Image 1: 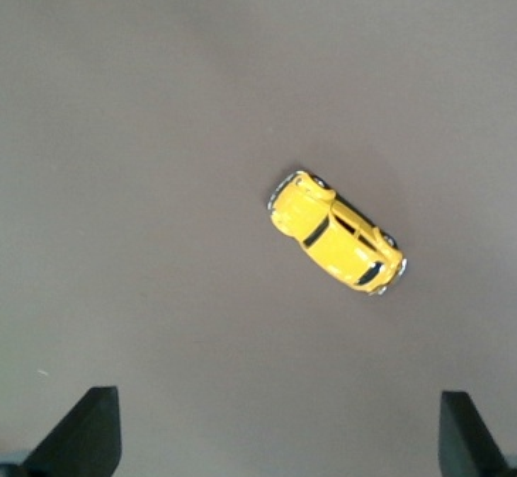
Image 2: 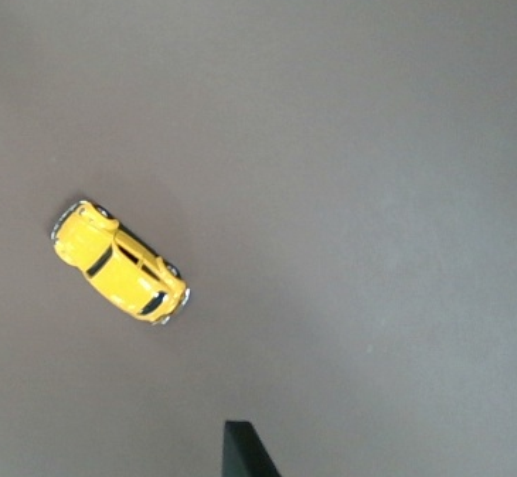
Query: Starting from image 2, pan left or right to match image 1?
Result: left
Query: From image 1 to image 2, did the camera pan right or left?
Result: right
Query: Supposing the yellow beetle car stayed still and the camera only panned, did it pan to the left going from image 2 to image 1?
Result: yes
